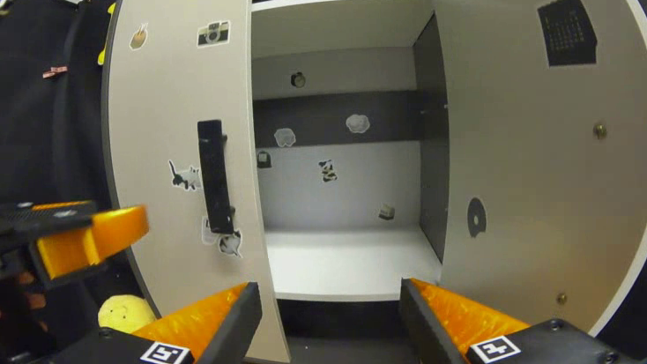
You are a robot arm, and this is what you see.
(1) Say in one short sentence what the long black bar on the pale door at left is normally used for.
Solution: It is a handle used to pull the door open or push it shut.
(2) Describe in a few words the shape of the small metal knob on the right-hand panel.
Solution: Small and round
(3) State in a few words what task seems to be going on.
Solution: Opening or closing a cabinet
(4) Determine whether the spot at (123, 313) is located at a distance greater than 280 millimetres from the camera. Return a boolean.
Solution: True
